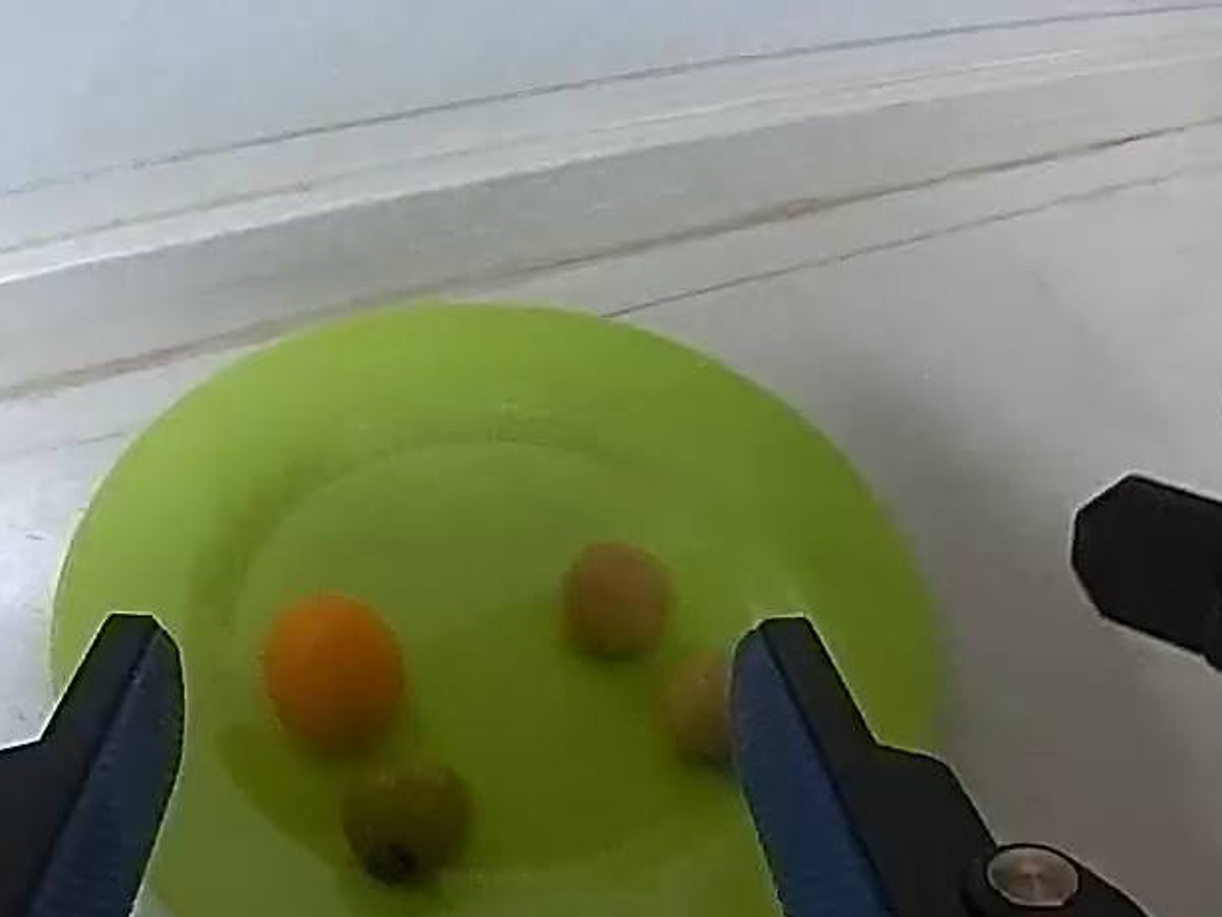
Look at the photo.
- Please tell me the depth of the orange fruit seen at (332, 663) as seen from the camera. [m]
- About 0.269 m.
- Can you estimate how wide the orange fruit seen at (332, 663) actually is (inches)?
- 1.3 in or so.
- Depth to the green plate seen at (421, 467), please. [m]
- Close to 0.349 m.
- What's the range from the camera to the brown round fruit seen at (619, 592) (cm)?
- It's about 29.2 cm away.
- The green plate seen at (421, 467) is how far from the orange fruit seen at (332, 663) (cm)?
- About 9.0 cm apart.
